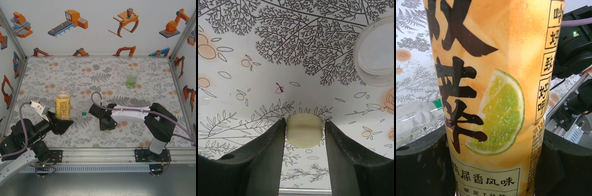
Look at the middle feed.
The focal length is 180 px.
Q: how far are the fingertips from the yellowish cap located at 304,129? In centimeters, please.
1.1 cm.
